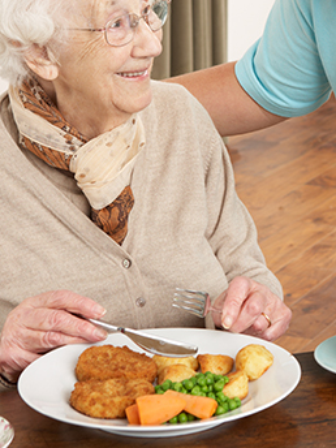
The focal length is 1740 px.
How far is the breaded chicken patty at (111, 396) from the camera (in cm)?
171.3
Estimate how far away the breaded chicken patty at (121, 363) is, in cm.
177.2
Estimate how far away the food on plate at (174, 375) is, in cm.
176.1
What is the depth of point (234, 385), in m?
1.73
